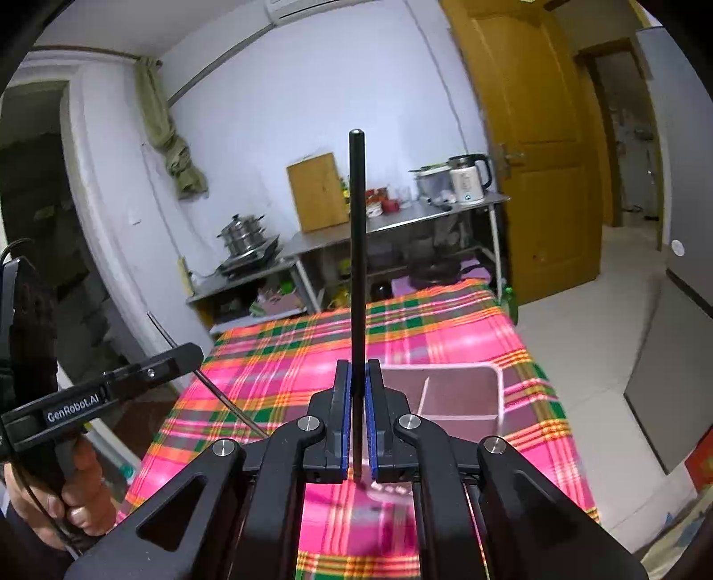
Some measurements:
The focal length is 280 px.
(1) How far is the spot at (336,475) from the spot at (449,406) (m)? Number only.
Solution: 0.22
(2) Can you tell me which is farther away, the spot at (389,270) or the spot at (289,462)?
Solution: spot at (389,270)
(3) Where along the depth axis is the spot at (160,195), counting from the camera (m)? Number only.
Solution: 1.24
(4) How far away does the spot at (521,126) sit from the point where this was shot (m)? Number only.
Solution: 1.01
(5) Check whether the distance from the camera to the spot at (140,203) is below 0.5 metres. (yes/no)
Solution: no
(6) between the spot at (336,475) and the spot at (449,406) which is further from camera
Solution: spot at (449,406)
(7) I'd like to know the distance between the spot at (521,126) and the spot at (389,270). (Unit: m) Number only.
Solution: 1.15
